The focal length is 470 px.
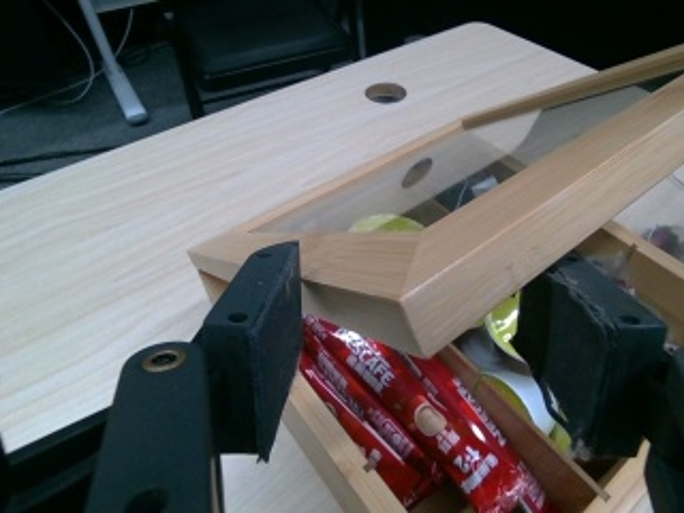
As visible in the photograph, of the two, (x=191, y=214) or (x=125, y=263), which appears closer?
(x=125, y=263)

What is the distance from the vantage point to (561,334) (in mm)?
72

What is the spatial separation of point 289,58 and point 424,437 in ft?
3.555

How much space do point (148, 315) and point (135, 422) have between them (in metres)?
0.316

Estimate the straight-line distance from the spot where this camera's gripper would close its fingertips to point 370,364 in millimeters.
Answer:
120

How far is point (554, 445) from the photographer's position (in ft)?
0.645

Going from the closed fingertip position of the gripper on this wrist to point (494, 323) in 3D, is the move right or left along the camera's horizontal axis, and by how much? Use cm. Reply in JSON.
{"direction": "right", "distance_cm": 6.2}

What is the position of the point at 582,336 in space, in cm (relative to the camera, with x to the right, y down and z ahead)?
(3.5, 1.2, 6.6)

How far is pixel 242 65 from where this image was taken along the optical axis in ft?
3.623

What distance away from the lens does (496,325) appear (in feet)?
0.769

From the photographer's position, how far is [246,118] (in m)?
0.527

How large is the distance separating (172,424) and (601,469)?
24.9 centimetres

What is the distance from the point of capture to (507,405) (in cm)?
21.0

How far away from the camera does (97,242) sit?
15.86 inches

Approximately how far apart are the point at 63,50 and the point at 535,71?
198.5cm

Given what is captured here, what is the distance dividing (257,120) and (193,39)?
79.2cm

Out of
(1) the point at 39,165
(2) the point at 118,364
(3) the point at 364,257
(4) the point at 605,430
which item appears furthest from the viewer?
(1) the point at 39,165

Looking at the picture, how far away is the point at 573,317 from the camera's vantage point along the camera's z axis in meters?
0.067

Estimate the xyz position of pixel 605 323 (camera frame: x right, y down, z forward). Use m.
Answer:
(0.036, 0.009, 0.060)

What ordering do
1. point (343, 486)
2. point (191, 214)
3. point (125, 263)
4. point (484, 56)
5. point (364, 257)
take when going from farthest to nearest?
point (484, 56)
point (191, 214)
point (125, 263)
point (343, 486)
point (364, 257)

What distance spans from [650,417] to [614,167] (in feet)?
0.155

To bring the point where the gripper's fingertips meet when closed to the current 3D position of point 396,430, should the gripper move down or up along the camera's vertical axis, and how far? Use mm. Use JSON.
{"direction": "down", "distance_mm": 72}

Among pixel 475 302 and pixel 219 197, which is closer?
pixel 475 302

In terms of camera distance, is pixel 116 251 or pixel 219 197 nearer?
pixel 116 251

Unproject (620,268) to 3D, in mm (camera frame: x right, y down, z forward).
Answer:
(174, 7, 276)

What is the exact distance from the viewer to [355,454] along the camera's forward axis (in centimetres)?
20.1

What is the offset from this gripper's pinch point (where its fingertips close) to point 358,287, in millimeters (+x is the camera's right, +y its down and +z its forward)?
(-15, -2, -30)
